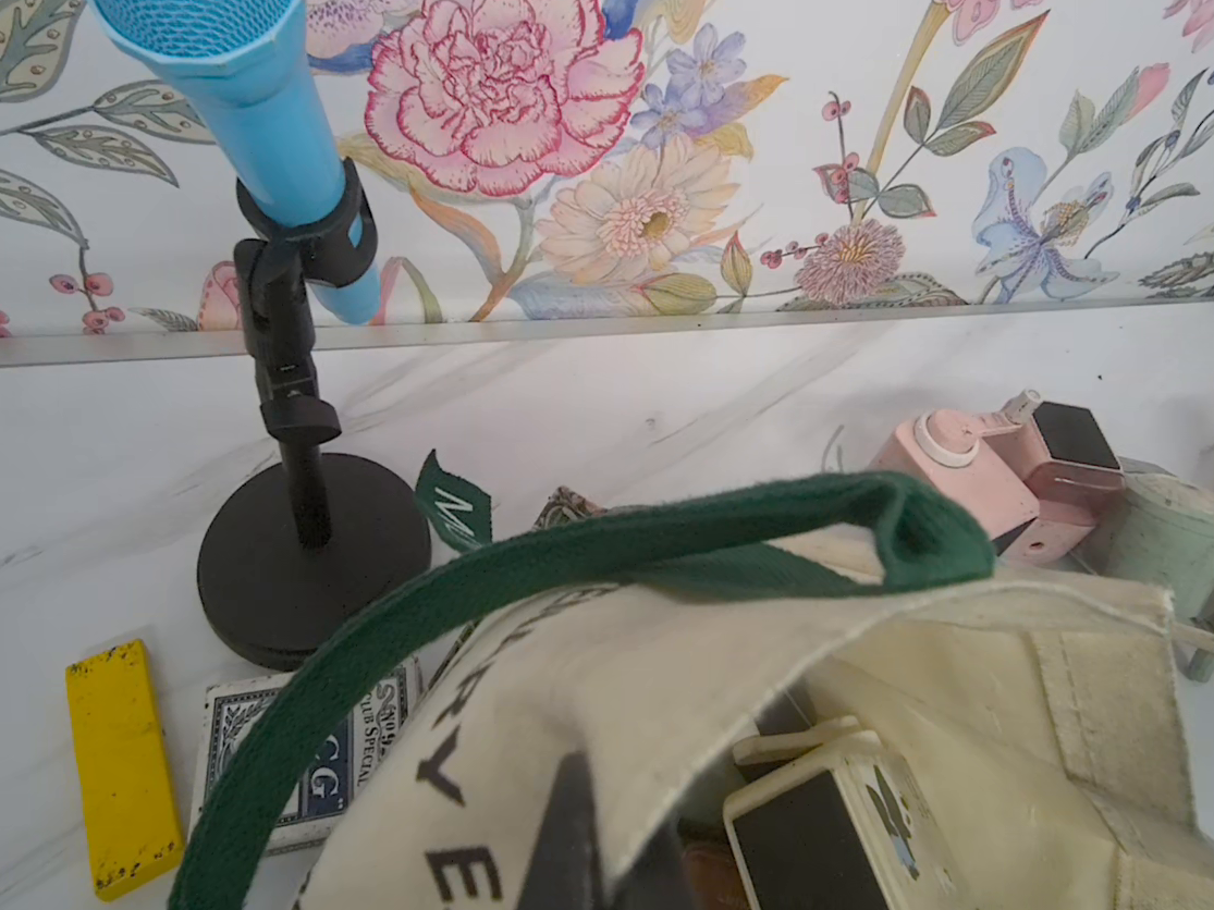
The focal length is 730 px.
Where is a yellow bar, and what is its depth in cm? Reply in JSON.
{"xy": [123, 769], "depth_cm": 29.8}
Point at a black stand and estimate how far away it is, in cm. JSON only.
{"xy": [319, 532], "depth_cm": 35.5}
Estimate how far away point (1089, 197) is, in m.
0.591
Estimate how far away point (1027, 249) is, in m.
0.616
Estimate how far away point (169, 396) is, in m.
0.426
